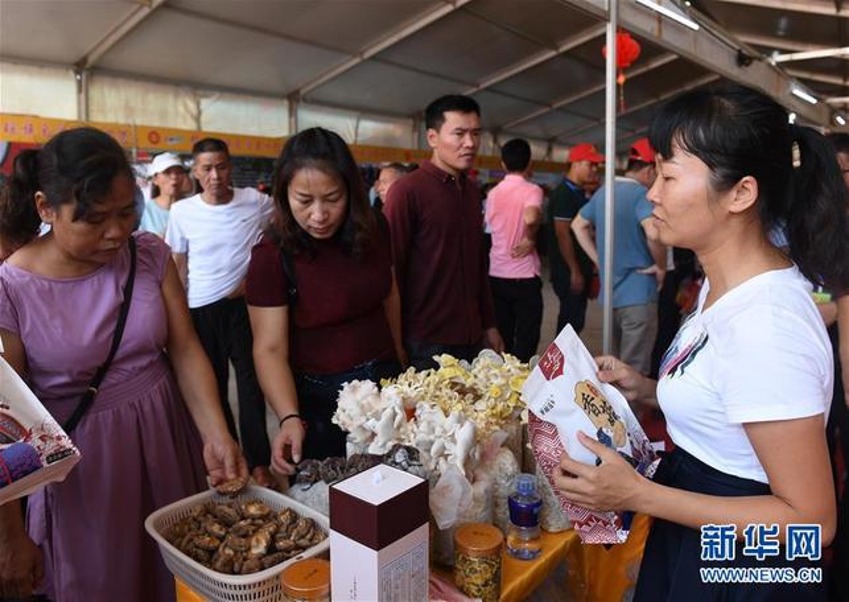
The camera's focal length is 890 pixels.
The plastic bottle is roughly 0.05 meters across.
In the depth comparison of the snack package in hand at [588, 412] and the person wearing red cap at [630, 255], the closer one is the snack package in hand.
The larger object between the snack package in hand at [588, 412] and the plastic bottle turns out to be the snack package in hand.
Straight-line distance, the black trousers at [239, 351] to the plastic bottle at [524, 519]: 2.09 meters.
